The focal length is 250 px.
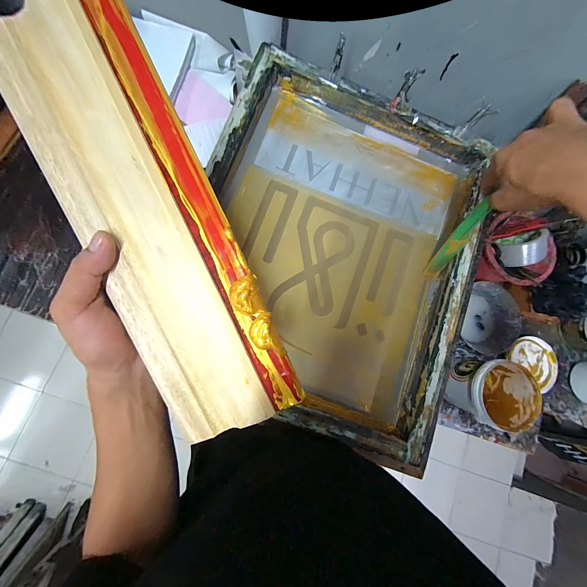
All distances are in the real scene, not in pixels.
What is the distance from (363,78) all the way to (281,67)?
21.0 centimetres

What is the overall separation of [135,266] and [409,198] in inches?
17.60

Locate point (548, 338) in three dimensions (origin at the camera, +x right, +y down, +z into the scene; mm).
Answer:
(643, 115, 623)

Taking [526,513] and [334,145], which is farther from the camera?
[526,513]

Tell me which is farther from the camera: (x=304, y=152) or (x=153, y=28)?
(x=153, y=28)

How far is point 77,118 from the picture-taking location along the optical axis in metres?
0.184

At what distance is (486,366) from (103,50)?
657 mm

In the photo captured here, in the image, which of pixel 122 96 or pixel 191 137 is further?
pixel 191 137

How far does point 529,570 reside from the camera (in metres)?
1.258

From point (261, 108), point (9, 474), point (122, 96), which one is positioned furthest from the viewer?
point (9, 474)

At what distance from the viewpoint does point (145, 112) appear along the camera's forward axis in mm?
177

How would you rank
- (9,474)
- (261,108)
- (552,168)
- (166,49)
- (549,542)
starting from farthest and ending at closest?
(549,542) → (9,474) → (166,49) → (261,108) → (552,168)

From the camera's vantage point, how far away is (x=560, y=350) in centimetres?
62.2

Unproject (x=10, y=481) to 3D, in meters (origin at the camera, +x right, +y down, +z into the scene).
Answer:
(-1.299, 0.864, 1.134)

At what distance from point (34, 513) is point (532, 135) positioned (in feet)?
6.203

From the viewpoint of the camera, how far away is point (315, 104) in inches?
17.68

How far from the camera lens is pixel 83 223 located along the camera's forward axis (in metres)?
0.195

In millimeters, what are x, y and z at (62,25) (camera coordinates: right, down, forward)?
(-157, -182, 168)

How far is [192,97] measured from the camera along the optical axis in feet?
1.877

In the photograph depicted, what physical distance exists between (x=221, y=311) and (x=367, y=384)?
0.314 meters

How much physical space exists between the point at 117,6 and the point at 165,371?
0.869 feet

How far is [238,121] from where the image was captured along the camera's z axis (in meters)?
0.387

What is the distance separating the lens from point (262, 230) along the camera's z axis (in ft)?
1.374
